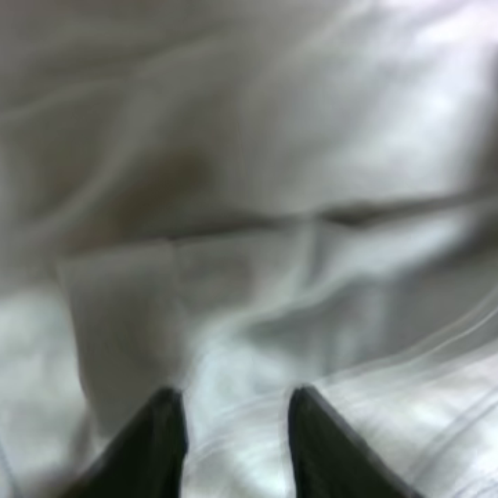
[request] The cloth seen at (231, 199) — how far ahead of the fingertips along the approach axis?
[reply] Close to 1.7 inches.
